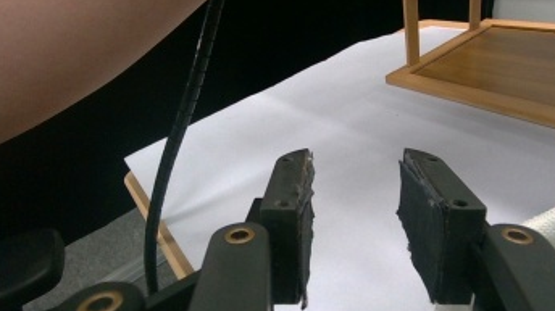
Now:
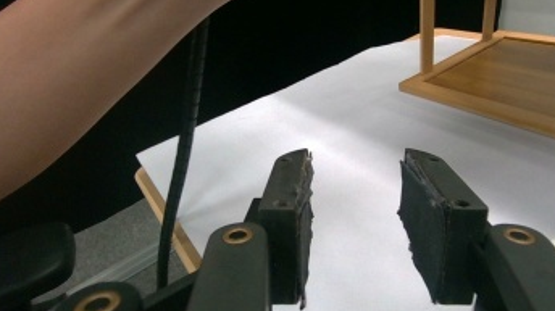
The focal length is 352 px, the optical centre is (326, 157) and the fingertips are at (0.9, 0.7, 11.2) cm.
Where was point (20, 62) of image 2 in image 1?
out of view
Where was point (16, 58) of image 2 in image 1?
out of view
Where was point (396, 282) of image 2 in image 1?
[395, 282]
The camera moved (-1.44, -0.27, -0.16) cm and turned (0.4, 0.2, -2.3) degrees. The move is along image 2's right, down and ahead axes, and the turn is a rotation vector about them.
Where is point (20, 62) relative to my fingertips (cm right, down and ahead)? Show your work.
Same point in image 1: out of view, so can't triangulate
Depth ≈ 18.5 cm
Right of the camera ≈ -16.3 cm
Down from the camera ≈ -5.1 cm
Offset = (right, down, depth) - fingertips = (-16.3, -5.1, 18.5) - (0.9, 0.7, 11.2) = (-17.2, -5.8, 7.3) cm
If I closed now, would that point be between the fingertips? no
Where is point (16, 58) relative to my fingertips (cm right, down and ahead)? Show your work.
Same point in image 1: out of view, so can't triangulate
Depth ≈ 18.5 cm
Right of the camera ≈ -16.5 cm
Down from the camera ≈ -5.2 cm
Offset = (right, down, depth) - fingertips = (-16.5, -5.2, 18.5) - (0.9, 0.7, 11.2) = (-17.4, -5.9, 7.3) cm
If I closed now, would that point be between the fingertips? no
